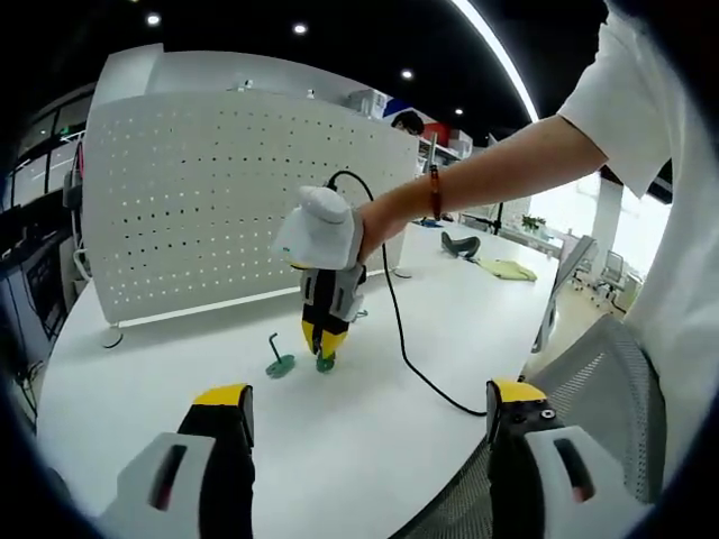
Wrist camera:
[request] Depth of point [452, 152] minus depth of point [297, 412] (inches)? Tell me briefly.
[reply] The gap is 145.6 inches.
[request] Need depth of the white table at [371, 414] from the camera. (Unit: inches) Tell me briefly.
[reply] Estimated at 9.1 inches.
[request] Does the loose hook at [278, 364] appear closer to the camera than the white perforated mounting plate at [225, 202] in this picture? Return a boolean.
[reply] true
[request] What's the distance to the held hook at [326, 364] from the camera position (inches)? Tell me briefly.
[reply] Approximately 11.2 inches.
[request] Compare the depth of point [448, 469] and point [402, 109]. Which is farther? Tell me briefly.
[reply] Point [402, 109], it's more distant.
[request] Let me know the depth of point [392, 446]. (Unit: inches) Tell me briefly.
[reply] It's roughly 7.7 inches from the lens.
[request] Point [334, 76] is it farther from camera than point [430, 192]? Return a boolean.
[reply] true
